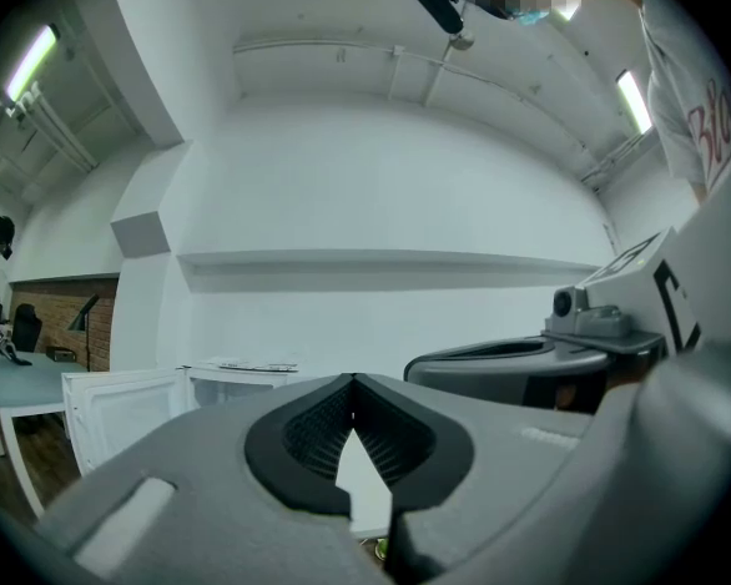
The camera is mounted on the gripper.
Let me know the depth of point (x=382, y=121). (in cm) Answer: Somewhere near 110.4cm.
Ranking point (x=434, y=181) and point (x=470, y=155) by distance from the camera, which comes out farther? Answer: My answer is point (x=470, y=155).
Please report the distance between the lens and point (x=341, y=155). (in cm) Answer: Roughly 94.2cm from the viewpoint.
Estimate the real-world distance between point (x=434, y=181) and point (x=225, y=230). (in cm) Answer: Close to 118.4cm.
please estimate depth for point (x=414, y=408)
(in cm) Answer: 7.6cm from the camera.
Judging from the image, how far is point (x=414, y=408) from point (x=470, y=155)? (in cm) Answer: Estimated: 179.2cm.
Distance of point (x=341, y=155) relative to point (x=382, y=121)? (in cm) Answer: That's roughly 57.2cm.
